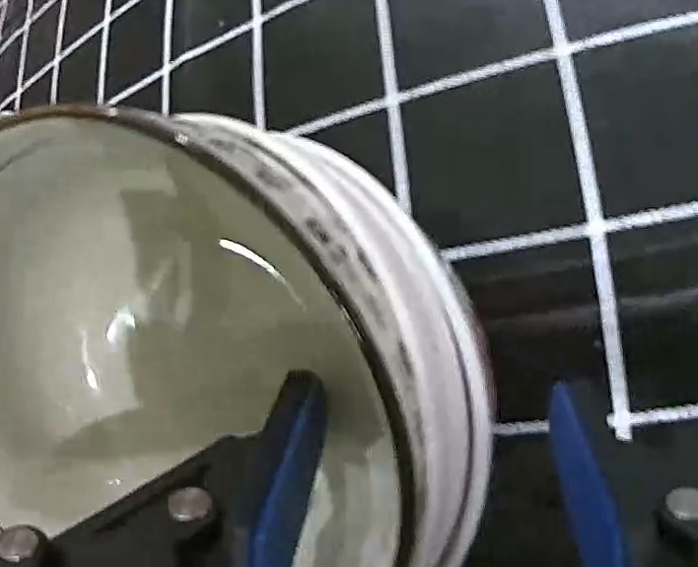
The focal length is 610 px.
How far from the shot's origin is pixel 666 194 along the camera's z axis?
0.126 m

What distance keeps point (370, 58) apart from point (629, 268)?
0.321 ft

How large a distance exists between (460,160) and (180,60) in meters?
0.134

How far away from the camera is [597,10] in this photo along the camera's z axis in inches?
5.25

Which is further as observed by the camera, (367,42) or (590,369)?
(367,42)

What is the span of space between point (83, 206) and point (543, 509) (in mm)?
133

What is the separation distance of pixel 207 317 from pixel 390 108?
3.10 inches

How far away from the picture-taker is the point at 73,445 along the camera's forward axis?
5.54 inches

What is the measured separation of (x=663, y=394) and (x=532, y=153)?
0.068 metres

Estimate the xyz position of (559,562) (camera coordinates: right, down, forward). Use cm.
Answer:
(5.2, 7.4, 13.8)

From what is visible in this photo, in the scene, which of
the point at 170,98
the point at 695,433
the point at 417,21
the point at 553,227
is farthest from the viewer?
the point at 170,98

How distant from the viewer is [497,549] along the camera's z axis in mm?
149

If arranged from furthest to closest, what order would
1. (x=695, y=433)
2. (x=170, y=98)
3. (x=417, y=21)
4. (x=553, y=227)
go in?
1. (x=170, y=98)
2. (x=417, y=21)
3. (x=553, y=227)
4. (x=695, y=433)

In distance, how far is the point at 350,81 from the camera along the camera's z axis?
0.581 ft

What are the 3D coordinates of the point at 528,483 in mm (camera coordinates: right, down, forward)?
(45, 52, 145)

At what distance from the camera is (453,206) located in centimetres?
15.7

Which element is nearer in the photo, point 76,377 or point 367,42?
point 76,377

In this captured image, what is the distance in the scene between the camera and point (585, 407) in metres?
0.097

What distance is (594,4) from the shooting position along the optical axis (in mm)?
134

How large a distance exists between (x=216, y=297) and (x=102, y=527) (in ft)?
0.221

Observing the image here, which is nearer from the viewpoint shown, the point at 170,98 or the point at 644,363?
the point at 644,363

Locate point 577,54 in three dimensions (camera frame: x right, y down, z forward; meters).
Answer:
(0.057, -0.058, 0.137)

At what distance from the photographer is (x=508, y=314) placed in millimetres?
148
